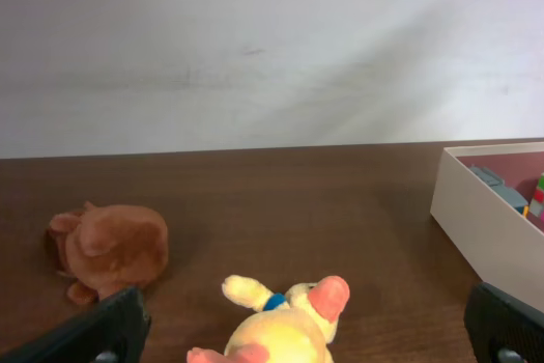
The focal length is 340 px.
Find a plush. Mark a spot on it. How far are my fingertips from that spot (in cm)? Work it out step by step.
Where the fingertips would meet: pixel (306, 302), depth: about 9.5 cm
Plush: pixel (109, 238), depth: about 28.8 cm
Forward = object depth - fingertip depth = 28.8 - 9.5 = 19.3 cm
Right of the fingertips: about -17.2 cm
Down from the fingertips: about 1.4 cm
Total distance = sqrt(forward^2 + right^2 + down^2) = sqrt(19.3^2 + (-17.2)^2 + 1.4^2) = 25.9 cm
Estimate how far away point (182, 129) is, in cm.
57.3
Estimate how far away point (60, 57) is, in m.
0.502
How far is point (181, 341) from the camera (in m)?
0.274
